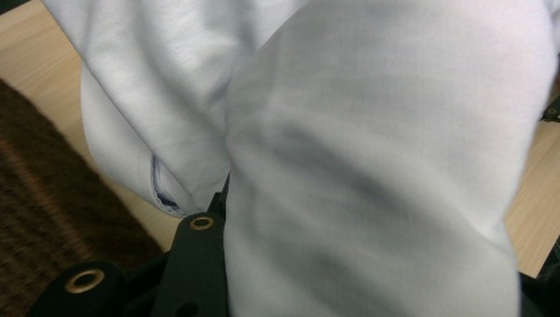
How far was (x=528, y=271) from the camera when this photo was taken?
28.0 centimetres

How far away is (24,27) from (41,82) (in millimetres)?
80

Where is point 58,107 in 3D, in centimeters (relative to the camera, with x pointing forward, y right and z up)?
(29.4, -22.9, 5.3)

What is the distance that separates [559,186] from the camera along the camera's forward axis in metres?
0.314

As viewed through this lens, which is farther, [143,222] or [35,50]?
[35,50]

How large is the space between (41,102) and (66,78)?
35mm

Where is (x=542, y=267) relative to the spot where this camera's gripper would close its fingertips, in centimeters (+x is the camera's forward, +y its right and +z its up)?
(17.0, 25.1, -10.1)

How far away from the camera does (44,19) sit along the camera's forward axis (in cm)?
32.9

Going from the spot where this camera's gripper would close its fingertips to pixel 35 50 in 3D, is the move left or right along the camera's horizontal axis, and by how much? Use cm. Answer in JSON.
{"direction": "left", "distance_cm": 28.1}

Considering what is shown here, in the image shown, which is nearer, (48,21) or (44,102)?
(44,102)

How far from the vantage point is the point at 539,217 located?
11.83 inches

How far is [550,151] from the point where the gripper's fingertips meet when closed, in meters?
0.371

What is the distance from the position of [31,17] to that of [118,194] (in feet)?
0.803

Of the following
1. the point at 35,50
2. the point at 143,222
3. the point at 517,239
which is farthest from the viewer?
the point at 35,50

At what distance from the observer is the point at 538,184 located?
313mm

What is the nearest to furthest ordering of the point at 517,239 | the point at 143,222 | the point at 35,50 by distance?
the point at 143,222 < the point at 517,239 < the point at 35,50

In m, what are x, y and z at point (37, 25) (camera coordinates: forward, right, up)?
(0.326, -0.277, 0.152)

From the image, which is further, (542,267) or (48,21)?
(48,21)

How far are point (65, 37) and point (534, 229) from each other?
21.69 inches

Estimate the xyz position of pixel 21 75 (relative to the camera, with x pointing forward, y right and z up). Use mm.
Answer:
(303, -275, 88)

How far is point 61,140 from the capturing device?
279mm

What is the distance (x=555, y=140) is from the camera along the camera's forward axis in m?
0.334

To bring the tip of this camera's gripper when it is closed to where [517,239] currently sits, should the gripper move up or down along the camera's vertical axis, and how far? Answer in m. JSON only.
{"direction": "down", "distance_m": 0.075}

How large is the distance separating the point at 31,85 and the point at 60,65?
0.114 feet

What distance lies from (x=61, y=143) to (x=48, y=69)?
9.6 cm

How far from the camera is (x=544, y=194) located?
0.310 meters

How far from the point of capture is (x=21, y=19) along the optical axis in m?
0.327
